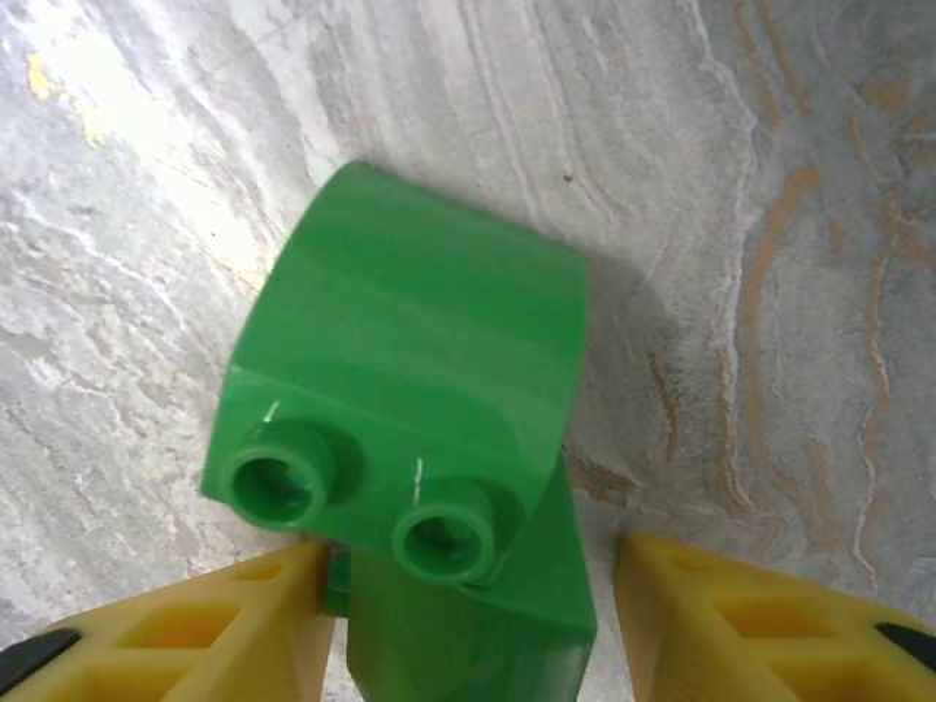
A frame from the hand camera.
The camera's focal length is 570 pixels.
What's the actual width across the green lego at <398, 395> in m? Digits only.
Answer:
0.031
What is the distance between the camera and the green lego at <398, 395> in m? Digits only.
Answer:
0.052
